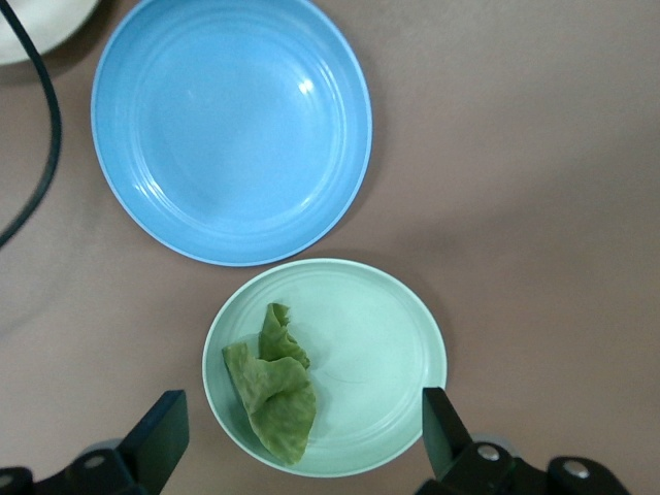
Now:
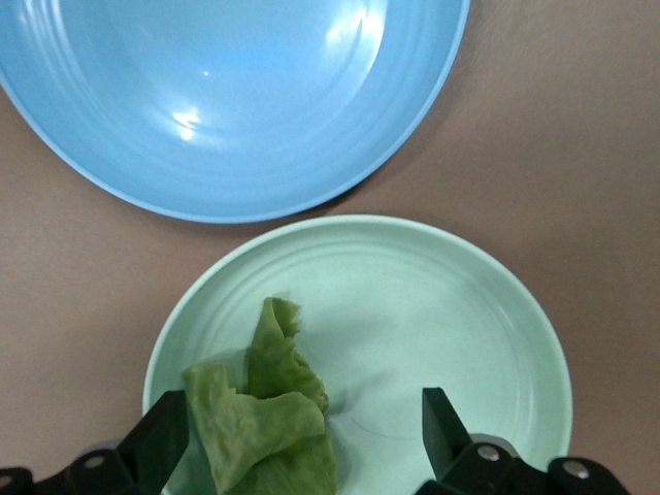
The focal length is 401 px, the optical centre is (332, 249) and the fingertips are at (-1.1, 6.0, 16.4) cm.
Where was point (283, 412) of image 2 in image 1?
[282, 368]
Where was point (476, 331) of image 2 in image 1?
[394, 317]
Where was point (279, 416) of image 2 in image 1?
[280, 370]
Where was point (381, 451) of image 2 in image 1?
[343, 390]
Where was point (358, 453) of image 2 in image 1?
[329, 391]
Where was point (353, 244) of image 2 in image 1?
[318, 271]
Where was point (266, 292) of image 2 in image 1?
[268, 300]
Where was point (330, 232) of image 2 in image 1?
[304, 266]
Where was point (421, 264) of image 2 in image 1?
[358, 280]
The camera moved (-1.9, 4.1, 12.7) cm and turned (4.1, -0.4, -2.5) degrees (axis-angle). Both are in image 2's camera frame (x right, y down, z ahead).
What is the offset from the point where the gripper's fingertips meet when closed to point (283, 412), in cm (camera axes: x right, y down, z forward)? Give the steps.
Match in image 1: (282, 368)
Lens distortion: small
With the camera's turn undone = (282, 368) rotated by (-4.1, 0.4, 2.5) degrees = (278, 398)
Disparity in y = 398 - 412 = -14 px
Pixels from centre = 398 - 249 = 149 px
Depth = (focal length * move down - pixels from centre * move ahead) / disparity = (401 * 4.1 - 149 * 12.7) / (-14) = (1644.1 - 1892.3) / (-14) = -248.2 / (-14) = 17.7 cm
Right of the camera = (x - centre x) * depth / focal length = (283 - 332) * 17.7 / 401 = -2.2 cm
Down from the camera = (y - centre y) * depth / focal length = (412 - 249) * 17.7 / 401 = 7.2 cm
Offset = (right, down, depth) - fingertips = (-2.2, 7.2, 17.7) - (-1.1, 6.0, 16.4) = (-1.1, 1.2, 1.3) cm
Is that point where the fingertips would close? maybe
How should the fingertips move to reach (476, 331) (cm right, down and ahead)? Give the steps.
Match in image 1: (394, 317)
Lens distortion: small
With the camera's turn undone = (394, 317) rotated by (-4.1, 0.4, 2.5) degrees = (394, 350)
Disparity in x = 394 - 476 = -82 px
Pixels from centre = 394 - 332 = 62 px
Depth = (focal length * move right - pixels from centre * move ahead) / disparity = (401 * (-1.9) - 62 * 12.7) / (-82) = (-761.9 - 787.4) / (-82) = -1549.3 / (-82) = 18.9 cm
Right of the camera = (x - centre x) * depth / focal length = (476 - 332) * 18.9 / 401 = 6.8 cm
Down from the camera = (y - centre y) * depth / focal length = (331 - 249) * 18.9 / 401 = 3.9 cm
Offset = (right, down, depth) - fingertips = (6.8, 3.9, 18.9) - (-1.1, 6.0, 16.4) = (7.9, -2.1, 2.5) cm
Is that point where the fingertips would close? no
